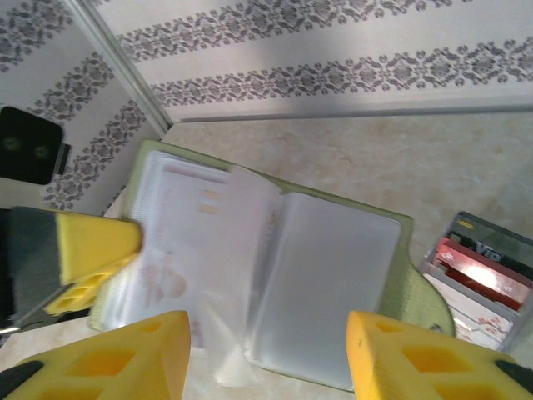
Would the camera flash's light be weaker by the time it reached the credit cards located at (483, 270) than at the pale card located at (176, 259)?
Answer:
yes
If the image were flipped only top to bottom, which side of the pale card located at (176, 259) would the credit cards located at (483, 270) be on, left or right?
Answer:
right
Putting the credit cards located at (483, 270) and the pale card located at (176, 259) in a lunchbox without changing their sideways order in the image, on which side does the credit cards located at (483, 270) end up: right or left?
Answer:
right
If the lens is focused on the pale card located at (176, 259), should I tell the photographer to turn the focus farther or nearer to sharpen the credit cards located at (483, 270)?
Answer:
farther
